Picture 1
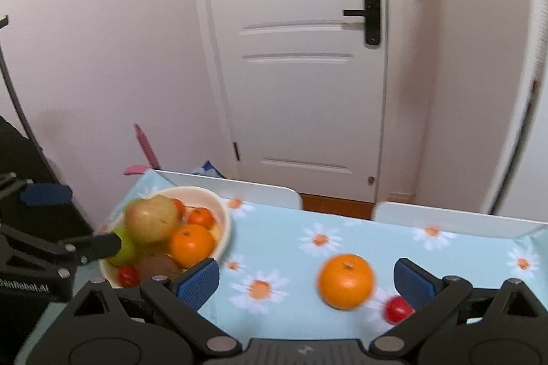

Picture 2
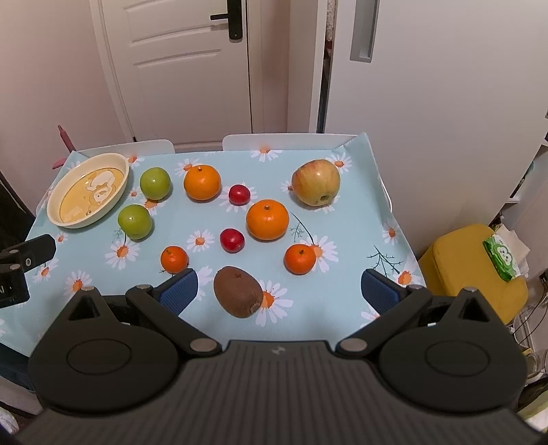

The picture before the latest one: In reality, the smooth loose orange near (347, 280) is 0.06 m wide.
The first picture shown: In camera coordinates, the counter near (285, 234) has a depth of 0.37 m.
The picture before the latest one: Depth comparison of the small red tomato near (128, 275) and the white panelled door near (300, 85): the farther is the white panelled door.
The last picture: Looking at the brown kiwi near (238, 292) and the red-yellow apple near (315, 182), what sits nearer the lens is the brown kiwi.
